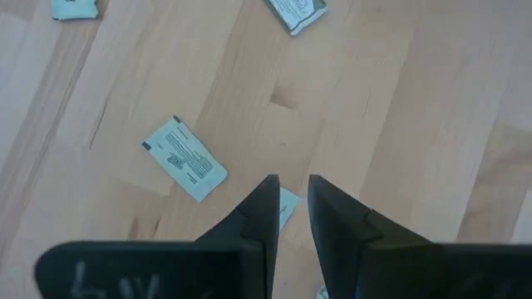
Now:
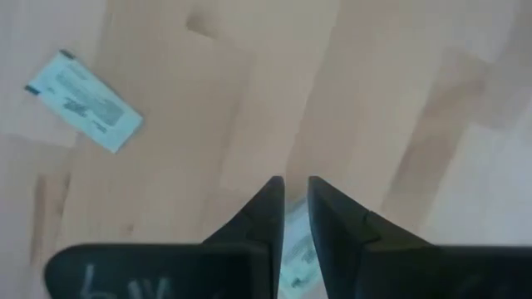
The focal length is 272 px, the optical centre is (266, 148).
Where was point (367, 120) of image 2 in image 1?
[424, 184]
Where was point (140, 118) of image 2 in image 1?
[226, 172]
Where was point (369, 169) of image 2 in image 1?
[429, 233]
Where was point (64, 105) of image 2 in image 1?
[167, 159]
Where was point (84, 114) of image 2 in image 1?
[181, 167]
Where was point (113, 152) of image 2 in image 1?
[198, 201]
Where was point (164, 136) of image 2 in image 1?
[243, 190]
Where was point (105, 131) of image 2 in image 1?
[195, 182]
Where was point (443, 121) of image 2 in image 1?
[498, 189]
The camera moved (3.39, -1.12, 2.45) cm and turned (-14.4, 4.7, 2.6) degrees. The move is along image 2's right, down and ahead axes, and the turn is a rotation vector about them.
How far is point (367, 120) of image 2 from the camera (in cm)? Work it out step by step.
Same point in image 1: (424, 184)
Lens distortion: small
Without the rotation = (424, 184) rotated by (14.4, -4.7, -2.6) degrees = (396, 109)
Disparity in x = 396 - 367 = 29 px
Pixels from centre = 396 - 266 = 130 px
Depth = (focal length × move right - pixels from centre × move ahead) / disparity = (272 × 3.39 - 130 × 2.45) / 29 = (922.08 - 318.5) / 29 = 603.58 / 29 = 20.8 cm
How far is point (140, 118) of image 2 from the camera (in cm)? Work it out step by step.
Same point in image 1: (226, 172)
Lens distortion: small
Without the rotation = (226, 172) rotated by (14.4, -4.7, -2.6) degrees = (202, 105)
Disparity in x = 202 - 140 = 62 px
Pixels from centre = 202 - 266 = -64 px
Depth = (focal length × move right - pixels from centre × move ahead) / disparity = (272 × 3.39 - (-64) × 2.45) / 62 = (922.08 - (-156.8)) / 62 = 1078.88 / 62 = 17.4 cm
